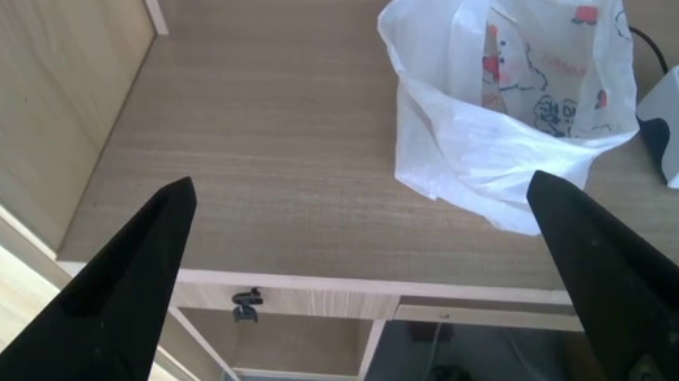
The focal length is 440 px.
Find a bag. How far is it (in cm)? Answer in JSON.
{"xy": [507, 35], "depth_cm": 50.1}
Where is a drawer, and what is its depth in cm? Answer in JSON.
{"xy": [324, 303], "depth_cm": 45.5}
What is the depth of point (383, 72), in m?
0.50
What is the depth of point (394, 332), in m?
1.03
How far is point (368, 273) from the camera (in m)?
0.36
